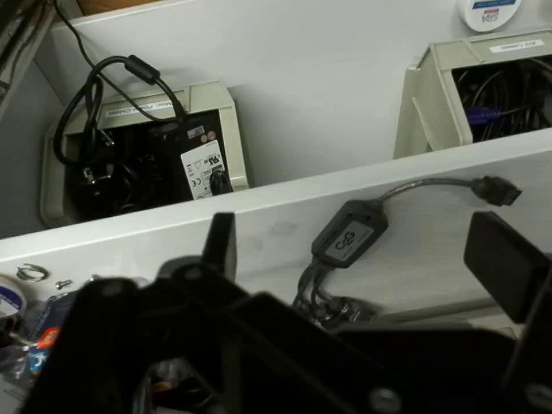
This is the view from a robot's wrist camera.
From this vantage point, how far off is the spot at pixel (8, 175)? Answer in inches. 16.4 inches
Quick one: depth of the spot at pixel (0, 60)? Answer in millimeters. 386 millimeters
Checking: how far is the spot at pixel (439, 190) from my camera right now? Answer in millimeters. 286 millimeters
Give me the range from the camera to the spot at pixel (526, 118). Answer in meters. 0.514 meters
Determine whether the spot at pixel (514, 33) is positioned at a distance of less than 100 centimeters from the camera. yes
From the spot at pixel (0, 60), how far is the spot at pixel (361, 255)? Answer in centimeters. 36.2 centimeters
